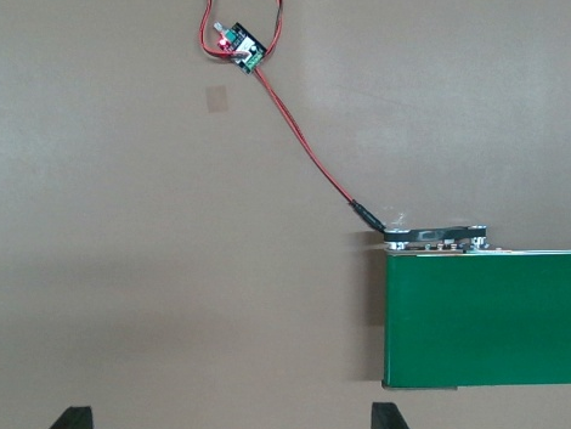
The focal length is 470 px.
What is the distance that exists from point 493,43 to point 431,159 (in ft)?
0.488

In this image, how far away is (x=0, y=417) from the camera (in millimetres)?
574

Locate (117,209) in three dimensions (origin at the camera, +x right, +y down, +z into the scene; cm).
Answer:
(-20.3, -0.6, 56.0)

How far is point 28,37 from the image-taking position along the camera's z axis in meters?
0.539

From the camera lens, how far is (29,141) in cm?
54.9

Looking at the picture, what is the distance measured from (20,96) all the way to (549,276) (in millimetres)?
632

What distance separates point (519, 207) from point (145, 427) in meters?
0.540

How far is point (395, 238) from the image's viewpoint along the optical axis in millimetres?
507

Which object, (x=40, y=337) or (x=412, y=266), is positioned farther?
(x=40, y=337)

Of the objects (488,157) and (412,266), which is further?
(488,157)

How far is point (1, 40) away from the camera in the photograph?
539mm

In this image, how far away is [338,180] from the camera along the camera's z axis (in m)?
0.567

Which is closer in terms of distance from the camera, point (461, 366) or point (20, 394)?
point (461, 366)

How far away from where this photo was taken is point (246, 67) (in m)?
0.545

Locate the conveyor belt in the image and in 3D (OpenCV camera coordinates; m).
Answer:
(515, 317), at (0.250, 0.113, 0.516)

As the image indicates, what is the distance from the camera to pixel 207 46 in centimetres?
54.6

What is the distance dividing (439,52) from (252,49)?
0.708ft

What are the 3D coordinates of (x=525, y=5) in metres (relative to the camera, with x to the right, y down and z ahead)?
(0.273, -0.238, 0.557)
